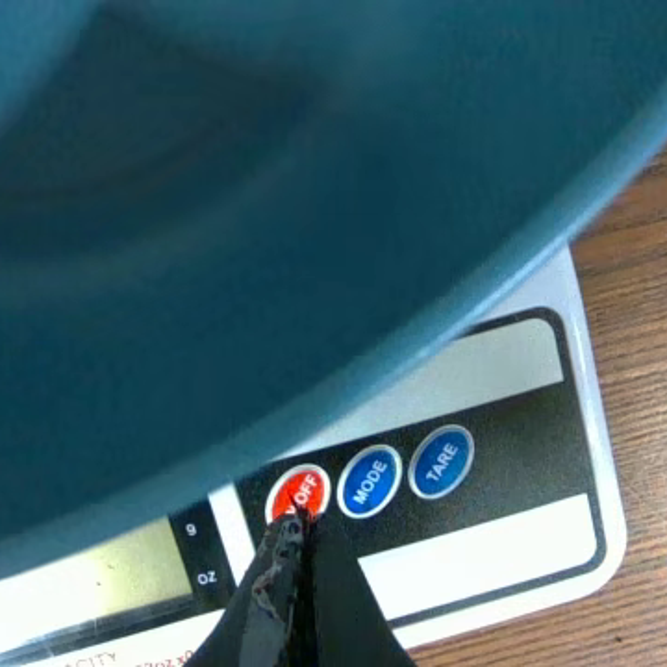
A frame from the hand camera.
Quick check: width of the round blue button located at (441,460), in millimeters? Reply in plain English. The physical width of the round blue button located at (441,460) comes out to 11 mm.
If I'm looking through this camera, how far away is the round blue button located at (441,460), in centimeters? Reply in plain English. Seen from the camera, the round blue button located at (441,460) lies at a depth of 11.7 cm.
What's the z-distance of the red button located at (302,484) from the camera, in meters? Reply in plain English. Relative to the camera, the red button located at (302,484) sits at a depth of 0.117 m.
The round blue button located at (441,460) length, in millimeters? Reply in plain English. The estimate for the length of the round blue button located at (441,460) is 16 mm.
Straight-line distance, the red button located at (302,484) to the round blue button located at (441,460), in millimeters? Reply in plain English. The real-world distance between the red button located at (302,484) and the round blue button located at (441,460) is approximately 27 mm.
